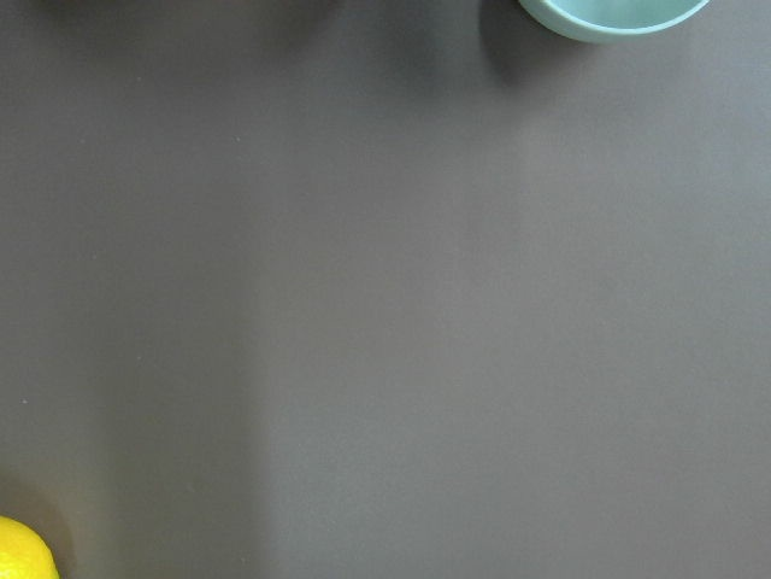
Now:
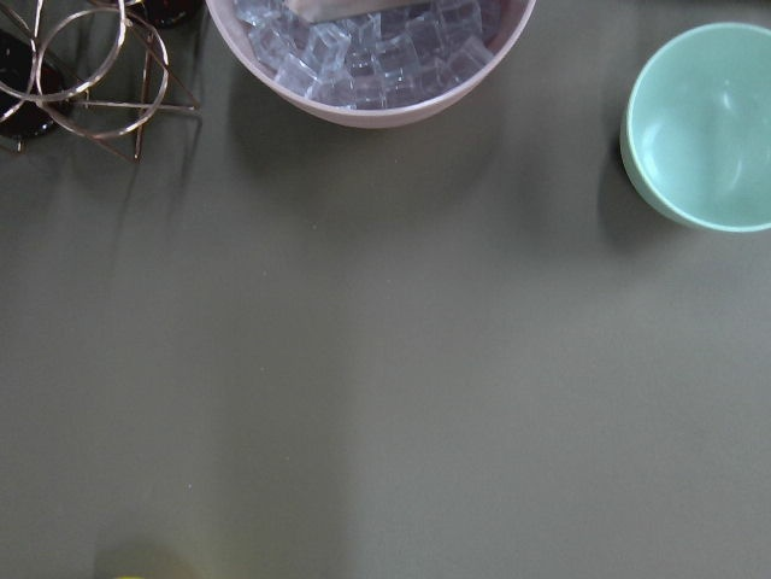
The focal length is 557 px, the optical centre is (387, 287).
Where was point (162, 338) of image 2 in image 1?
out of view
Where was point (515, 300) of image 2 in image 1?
[392, 152]
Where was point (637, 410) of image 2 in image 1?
[537, 266]
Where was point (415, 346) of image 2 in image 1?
[279, 215]
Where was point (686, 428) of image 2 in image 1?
[590, 281]
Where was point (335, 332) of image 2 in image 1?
[181, 206]
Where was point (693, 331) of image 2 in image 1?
[594, 171]
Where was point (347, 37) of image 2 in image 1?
out of view
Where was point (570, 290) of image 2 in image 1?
[455, 134]
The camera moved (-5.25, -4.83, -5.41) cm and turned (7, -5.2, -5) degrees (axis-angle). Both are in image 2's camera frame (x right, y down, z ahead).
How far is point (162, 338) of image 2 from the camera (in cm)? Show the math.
In image 1: out of view, so can't triangulate
Depth ~ 40.4 cm
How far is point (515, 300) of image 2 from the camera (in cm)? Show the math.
In image 1: (392, 152)
Lens distortion: small
Corrected for the turn = (392, 152) rotated by (-7, 5.2, 5) degrees = (451, 225)
Parallax in y = 225 - 300 = -75 px
Pixels from centre = 225 - 287 = -62 px
Depth = (focal length * move down - pixels from centre * move ahead) / parallax = (557 * (-4.83) - (-62) * (-5.41)) / (-75) = (-2690.31 - 335.42) / (-75) = -3025.73 / (-75) = 40.3 cm
